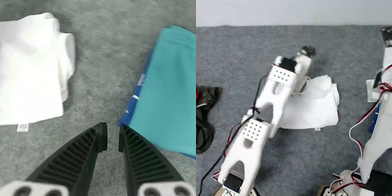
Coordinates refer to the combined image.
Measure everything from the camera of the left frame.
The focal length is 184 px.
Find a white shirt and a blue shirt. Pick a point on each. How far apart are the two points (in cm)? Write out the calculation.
White shirt: pixel (20, 81), depth ≈ 27.3 cm
Blue shirt: pixel (130, 109), depth ≈ 27.9 cm
Gap in the image plane ≈ 16.7 cm
Depth gap = 27.9 − 27.3 = 0.6 cm
Straight-line distance = √(gap in the image plane² + depth gap²) = √(16.7² + 0.6²) = 16.7 cm
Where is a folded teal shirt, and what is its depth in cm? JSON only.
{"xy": [193, 98], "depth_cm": 26.4}
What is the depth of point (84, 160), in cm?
9.7
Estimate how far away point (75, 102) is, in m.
0.285
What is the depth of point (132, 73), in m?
0.295
